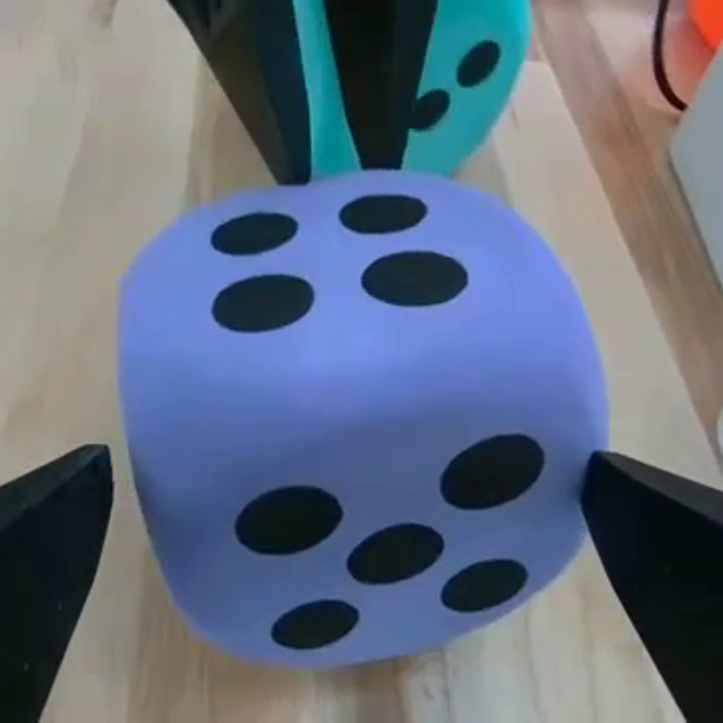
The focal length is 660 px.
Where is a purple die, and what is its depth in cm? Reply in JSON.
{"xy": [362, 390], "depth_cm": 9.2}
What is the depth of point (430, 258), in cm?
10.6
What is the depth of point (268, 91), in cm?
13.5
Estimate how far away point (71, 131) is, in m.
0.26
